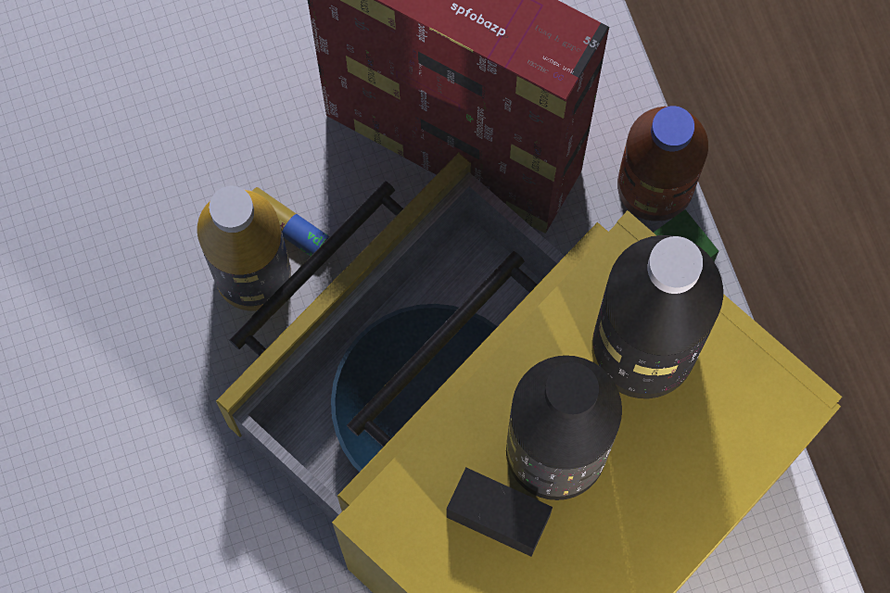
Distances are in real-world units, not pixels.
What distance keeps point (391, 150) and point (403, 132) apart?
0.060 m

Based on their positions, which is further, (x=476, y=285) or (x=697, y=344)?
(x=476, y=285)

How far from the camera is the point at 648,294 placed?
1.237 meters

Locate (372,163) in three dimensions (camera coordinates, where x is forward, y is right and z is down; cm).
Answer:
(168.1, -5.7, -10.4)

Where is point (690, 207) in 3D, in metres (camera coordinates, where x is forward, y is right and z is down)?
(1.671, 0.190, -0.069)

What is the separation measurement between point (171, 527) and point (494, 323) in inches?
11.28

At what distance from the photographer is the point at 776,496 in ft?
5.293

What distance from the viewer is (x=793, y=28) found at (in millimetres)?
2382

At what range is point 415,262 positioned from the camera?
162.5 centimetres

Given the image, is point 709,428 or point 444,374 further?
point 444,374

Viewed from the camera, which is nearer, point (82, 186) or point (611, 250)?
point (611, 250)

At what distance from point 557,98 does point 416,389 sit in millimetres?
321

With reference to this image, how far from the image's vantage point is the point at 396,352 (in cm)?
161.2

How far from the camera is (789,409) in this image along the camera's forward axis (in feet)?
4.594

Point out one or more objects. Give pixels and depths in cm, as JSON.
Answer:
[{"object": "block", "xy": [498, 511], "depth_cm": 134.7}]

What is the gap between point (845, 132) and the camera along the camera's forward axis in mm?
2351

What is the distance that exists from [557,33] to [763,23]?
1.043 m

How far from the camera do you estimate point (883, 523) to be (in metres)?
2.242
